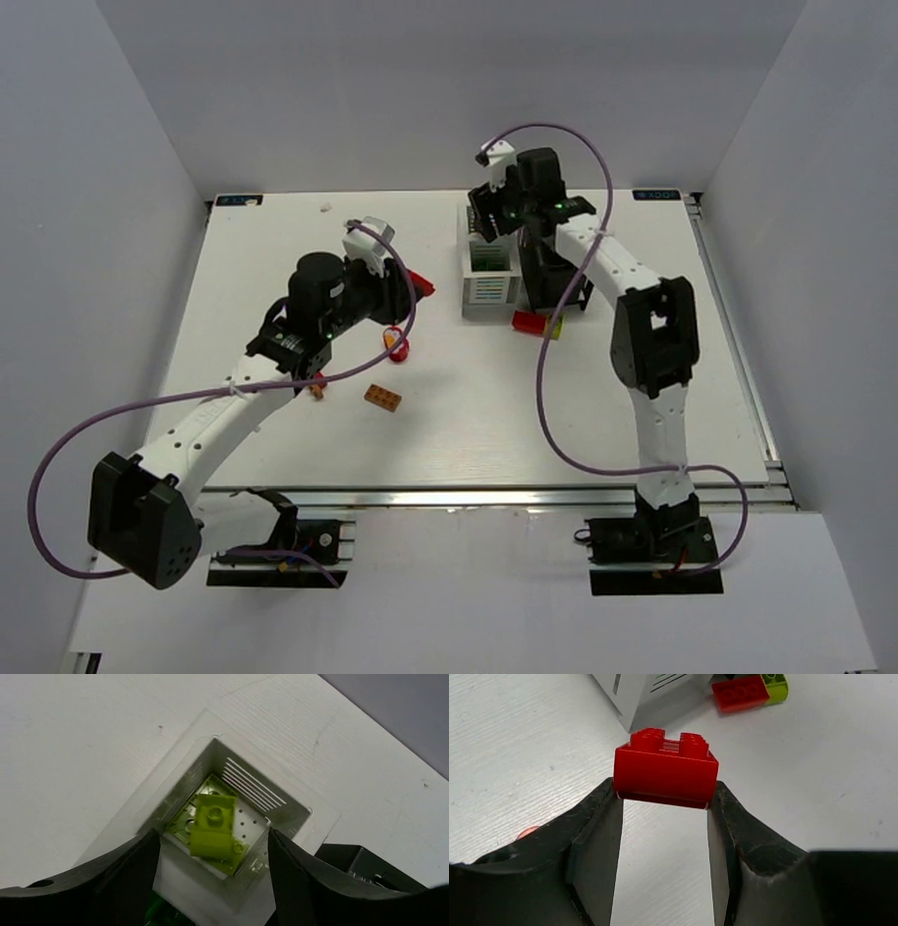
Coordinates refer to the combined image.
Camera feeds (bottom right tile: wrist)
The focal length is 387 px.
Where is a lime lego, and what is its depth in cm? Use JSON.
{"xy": [772, 680], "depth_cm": 46.2}
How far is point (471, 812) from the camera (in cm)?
34.5
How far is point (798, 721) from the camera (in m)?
0.471
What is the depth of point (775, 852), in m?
0.077
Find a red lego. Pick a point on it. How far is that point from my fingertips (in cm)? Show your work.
Where the fingertips would meet: pixel (665, 788), depth ~ 14.9 cm
Red lego: pixel (667, 765), depth ~ 11.7 cm
Forward = object depth - fingertip depth = 11.7 - 14.9 = -3.2 cm
Right of the fingertips ~ 0.2 cm
Down from the fingertips ~ -1.1 cm
Straight-line distance = sqrt(forward**2 + right**2 + down**2) = sqrt((-3.2)**2 + 0.2**2 + (-1.1)**2) = 3.4 cm
